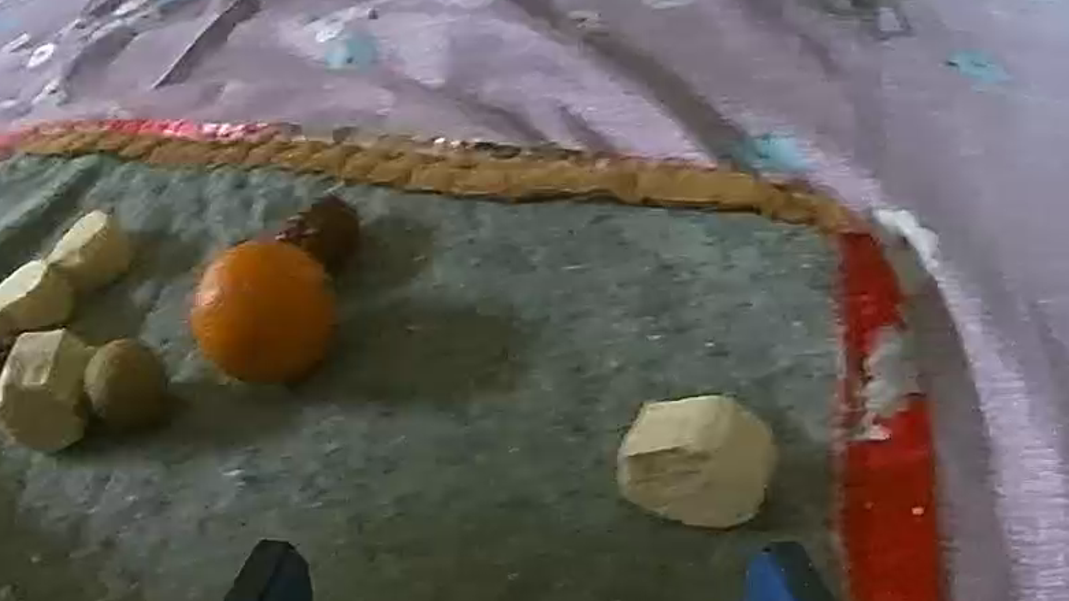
<question>Moving sideways, through which edge could the orange at (263, 311) leave the frame after the shorter trip: left or right?</question>
<answer>left</answer>
<question>If the photo is flipped horizontally, on which side of the orange at (263, 311) would the lone beige block at (697, 462) appear: right or left?</question>
<answer>left</answer>
